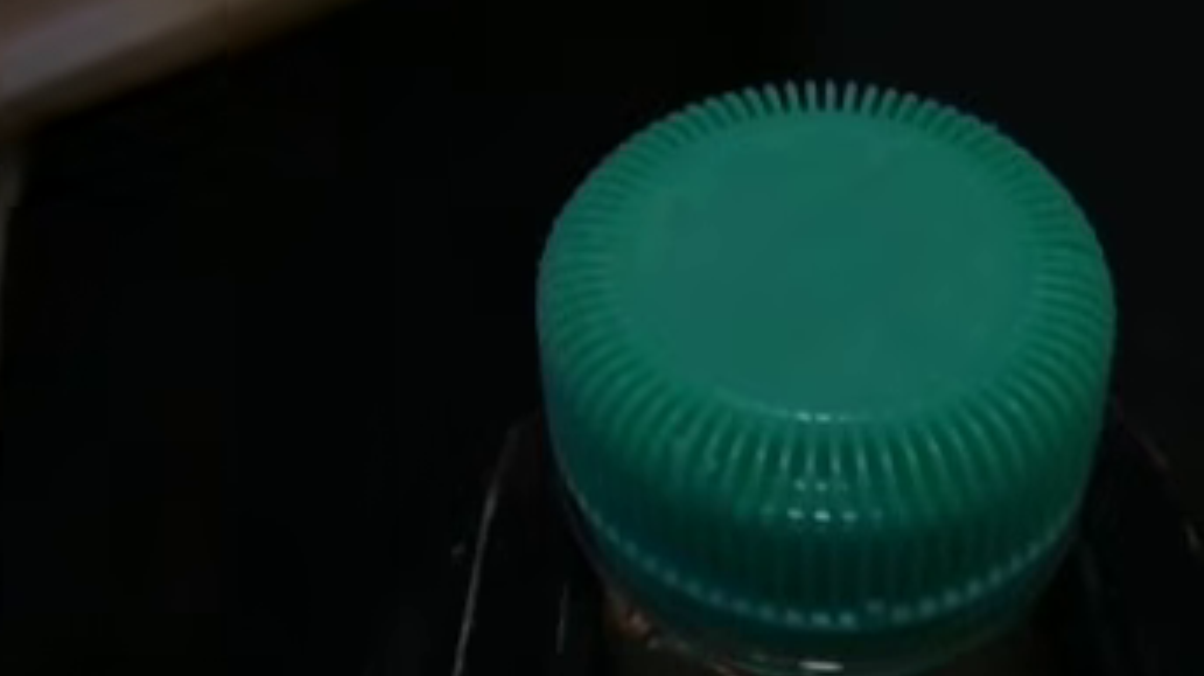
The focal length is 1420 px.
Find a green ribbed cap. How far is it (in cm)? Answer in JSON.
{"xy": [827, 306], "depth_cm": 7.1}
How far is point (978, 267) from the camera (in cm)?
7.3
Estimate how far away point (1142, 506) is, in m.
0.08
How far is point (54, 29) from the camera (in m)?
0.57
